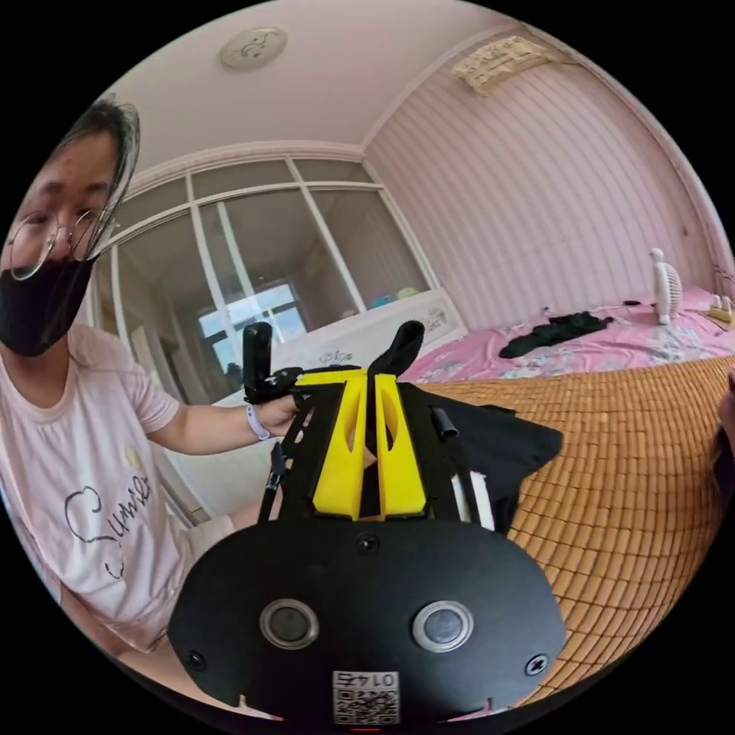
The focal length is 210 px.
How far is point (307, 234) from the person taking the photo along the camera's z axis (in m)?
1.714

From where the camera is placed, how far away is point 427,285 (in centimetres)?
219.4

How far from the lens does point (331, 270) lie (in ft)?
5.839

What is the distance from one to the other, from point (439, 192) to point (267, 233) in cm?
167.8

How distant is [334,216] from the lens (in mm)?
1916

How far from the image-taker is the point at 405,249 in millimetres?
2160

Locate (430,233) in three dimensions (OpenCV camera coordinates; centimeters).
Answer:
(64.0, -144.7, 189.6)

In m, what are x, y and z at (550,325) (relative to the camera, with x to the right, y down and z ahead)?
(1.084, -0.288, 0.994)

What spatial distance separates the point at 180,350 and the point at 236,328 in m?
0.497

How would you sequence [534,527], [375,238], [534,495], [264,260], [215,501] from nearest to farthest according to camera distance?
[534,527] → [534,495] → [215,501] → [264,260] → [375,238]

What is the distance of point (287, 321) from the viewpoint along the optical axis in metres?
1.620

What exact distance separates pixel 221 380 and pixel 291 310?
77.2 cm

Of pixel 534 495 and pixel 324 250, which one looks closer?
pixel 534 495

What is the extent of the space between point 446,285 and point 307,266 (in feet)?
4.628

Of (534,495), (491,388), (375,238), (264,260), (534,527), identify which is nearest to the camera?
(534,527)

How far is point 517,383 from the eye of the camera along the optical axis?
2.576 feet

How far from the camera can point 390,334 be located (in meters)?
1.717

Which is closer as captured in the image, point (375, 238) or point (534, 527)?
point (534, 527)

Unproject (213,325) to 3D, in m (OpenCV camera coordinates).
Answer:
(-1.195, -0.370, 1.374)

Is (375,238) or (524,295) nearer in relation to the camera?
(524,295)

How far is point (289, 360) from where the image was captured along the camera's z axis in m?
1.403

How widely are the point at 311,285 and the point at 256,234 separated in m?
0.736

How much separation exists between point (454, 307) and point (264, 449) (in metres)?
2.209
